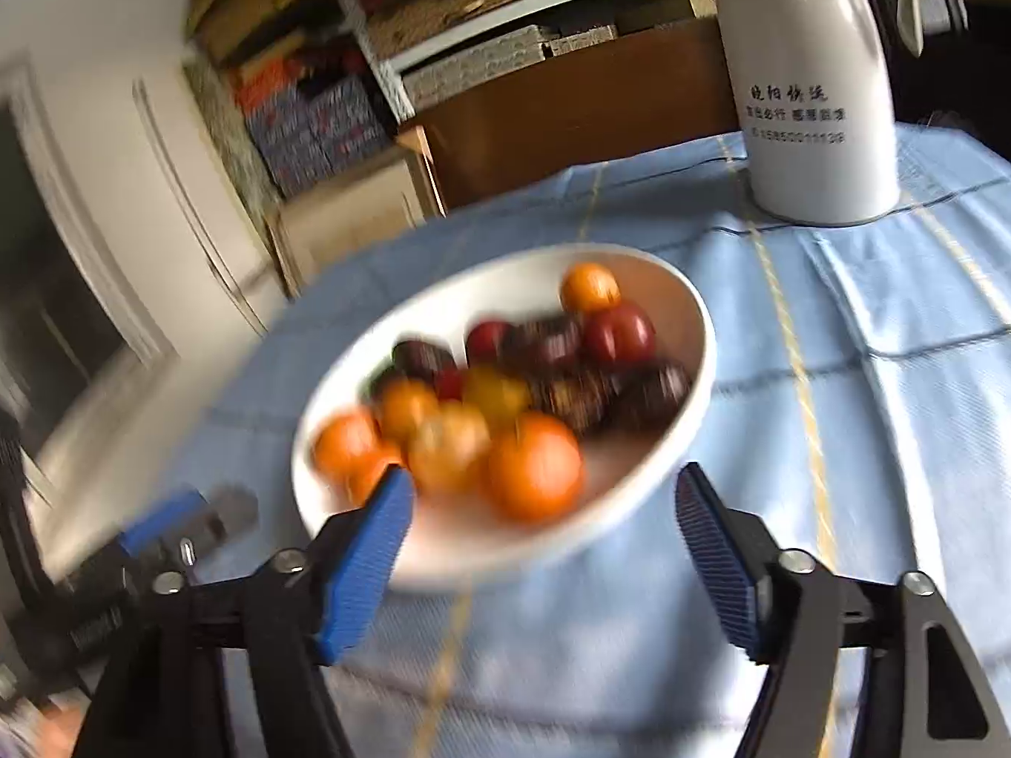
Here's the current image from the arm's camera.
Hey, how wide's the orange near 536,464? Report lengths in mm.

about 40 millimeters

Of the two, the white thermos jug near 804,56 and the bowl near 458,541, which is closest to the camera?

the bowl

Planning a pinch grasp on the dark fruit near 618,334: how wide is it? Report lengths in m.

about 0.036 meters

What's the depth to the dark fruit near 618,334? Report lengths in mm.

about 228 millimeters

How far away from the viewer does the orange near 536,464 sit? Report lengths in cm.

about 17.7 centimeters

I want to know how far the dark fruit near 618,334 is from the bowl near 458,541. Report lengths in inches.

about 5.1 inches

